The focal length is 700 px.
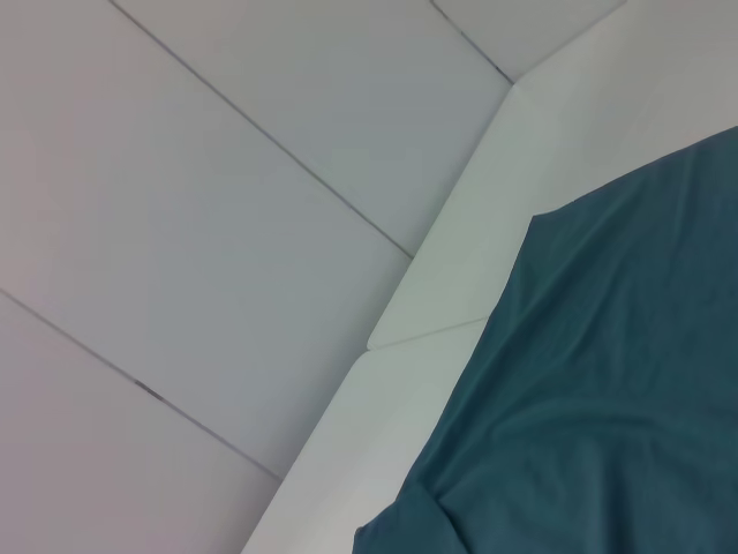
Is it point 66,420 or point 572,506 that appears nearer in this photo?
point 572,506

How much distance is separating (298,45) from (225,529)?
2.514 ft

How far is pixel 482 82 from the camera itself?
132.1cm

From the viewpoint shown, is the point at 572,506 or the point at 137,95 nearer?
the point at 572,506

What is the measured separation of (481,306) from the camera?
796 millimetres

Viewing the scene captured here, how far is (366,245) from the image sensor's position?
1176 mm

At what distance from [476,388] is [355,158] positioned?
25.24 inches

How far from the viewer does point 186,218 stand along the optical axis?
1.046 m

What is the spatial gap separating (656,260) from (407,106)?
0.768m

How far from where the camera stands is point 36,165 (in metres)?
0.959

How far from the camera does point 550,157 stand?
91.6 centimetres

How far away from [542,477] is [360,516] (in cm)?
27.4

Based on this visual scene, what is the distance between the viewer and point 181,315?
102.2 cm

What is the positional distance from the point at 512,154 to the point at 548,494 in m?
0.669

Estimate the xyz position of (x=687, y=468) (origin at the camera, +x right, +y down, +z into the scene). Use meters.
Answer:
(0.179, 0.107, 0.404)

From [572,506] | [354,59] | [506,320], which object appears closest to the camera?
[572,506]

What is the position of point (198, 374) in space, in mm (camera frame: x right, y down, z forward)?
(-257, 136, 1021)

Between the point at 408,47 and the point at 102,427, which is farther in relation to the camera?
the point at 408,47

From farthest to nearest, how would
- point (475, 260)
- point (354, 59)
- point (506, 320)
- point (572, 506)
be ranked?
point (354, 59)
point (475, 260)
point (506, 320)
point (572, 506)

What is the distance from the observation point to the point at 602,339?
1.787 ft

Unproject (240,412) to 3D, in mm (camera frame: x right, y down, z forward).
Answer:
(-201, 196, 1042)

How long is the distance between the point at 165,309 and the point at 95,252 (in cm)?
12.4

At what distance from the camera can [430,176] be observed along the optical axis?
1248 mm
